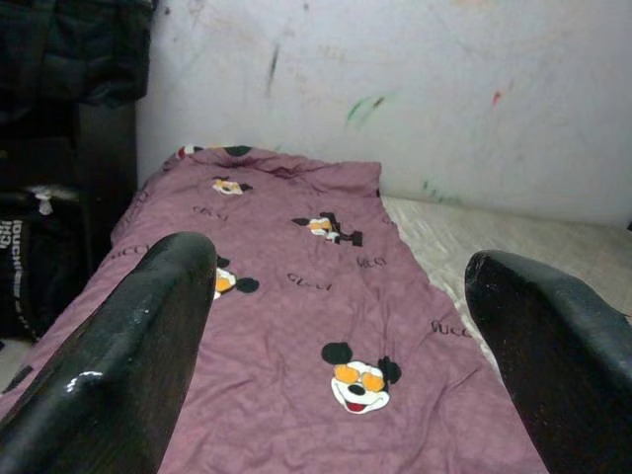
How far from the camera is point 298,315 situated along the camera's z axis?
2.392ft

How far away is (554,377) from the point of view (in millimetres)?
68

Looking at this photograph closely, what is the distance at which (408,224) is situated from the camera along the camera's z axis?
1232 millimetres

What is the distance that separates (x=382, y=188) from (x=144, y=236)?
0.858m

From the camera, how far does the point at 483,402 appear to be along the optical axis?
0.617 m

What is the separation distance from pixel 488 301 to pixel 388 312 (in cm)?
70.6

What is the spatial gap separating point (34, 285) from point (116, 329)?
3.902 feet

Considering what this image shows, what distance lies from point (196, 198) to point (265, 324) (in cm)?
48.5

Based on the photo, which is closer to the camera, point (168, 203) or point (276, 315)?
point (276, 315)

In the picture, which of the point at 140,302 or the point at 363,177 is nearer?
the point at 140,302

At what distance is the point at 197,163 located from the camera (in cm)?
123.3

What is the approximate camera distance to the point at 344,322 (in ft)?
2.415

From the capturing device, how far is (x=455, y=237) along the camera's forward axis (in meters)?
1.219

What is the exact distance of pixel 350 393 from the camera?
23.37 inches

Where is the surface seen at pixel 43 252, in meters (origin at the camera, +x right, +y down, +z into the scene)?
(-0.698, 0.039, 1.020)

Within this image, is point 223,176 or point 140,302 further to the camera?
point 223,176

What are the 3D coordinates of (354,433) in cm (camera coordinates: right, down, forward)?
(4.7, 25.8, 52.8)
